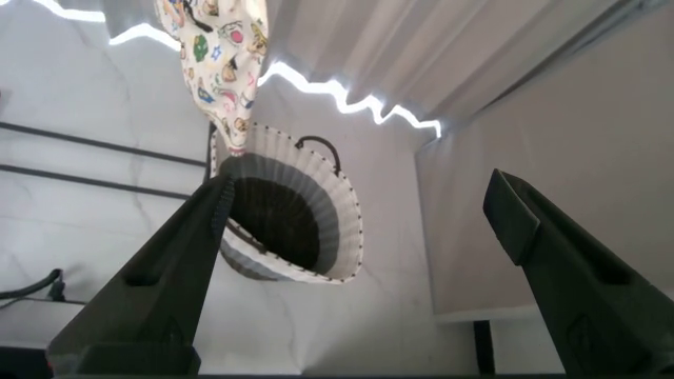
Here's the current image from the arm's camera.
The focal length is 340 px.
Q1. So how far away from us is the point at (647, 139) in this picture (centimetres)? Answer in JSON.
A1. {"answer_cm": 92.9}

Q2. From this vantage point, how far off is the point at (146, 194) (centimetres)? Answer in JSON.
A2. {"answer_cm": 118.3}

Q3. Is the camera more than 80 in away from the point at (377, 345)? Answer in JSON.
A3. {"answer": false}

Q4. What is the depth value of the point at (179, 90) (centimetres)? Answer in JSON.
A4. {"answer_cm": 135.5}

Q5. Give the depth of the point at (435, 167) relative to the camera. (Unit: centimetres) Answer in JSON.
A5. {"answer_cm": 162.0}

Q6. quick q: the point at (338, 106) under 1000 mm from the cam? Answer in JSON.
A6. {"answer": false}

